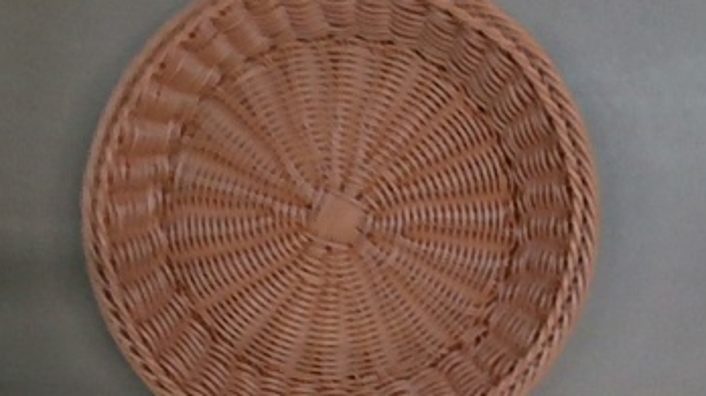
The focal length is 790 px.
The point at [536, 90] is 57 mm above the table.
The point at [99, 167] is 52 mm above the table.
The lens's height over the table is 505 mm.
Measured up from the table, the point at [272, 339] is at 20 mm.
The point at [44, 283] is 0 mm above the table.
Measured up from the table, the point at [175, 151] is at 22 mm.
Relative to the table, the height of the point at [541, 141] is 46 mm.
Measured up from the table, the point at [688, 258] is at 0 mm.
